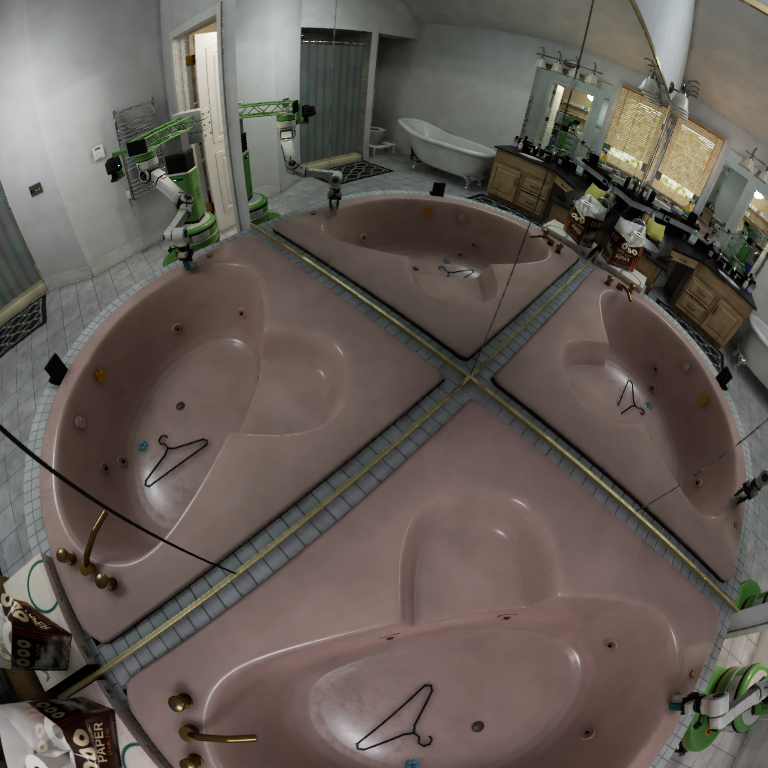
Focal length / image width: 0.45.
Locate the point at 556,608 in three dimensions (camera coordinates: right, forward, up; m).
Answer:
(0.614, 0.956, -0.799)

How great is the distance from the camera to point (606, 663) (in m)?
0.934

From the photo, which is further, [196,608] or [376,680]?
[376,680]

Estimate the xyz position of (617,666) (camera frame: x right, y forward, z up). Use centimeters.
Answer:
(98.0, 88.1, -118.6)

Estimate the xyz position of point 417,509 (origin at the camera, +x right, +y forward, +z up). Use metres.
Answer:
(0.106, 1.051, -0.397)

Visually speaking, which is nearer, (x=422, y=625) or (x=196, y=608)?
(x=196, y=608)

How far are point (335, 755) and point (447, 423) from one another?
4.701 ft

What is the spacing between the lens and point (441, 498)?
1086 mm

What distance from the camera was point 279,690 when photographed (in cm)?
88.6

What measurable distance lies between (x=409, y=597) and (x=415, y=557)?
14.4 centimetres

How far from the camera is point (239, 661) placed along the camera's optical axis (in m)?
0.703

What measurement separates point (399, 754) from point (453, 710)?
0.293 meters

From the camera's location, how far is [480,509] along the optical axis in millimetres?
1120

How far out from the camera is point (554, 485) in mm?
1128

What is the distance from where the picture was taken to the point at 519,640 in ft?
3.708

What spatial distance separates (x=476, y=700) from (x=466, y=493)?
3.079ft

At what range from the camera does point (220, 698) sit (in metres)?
0.634

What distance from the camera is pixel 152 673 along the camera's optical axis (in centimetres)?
61.2

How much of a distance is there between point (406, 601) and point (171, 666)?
0.759 m

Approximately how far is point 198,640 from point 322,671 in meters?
0.562
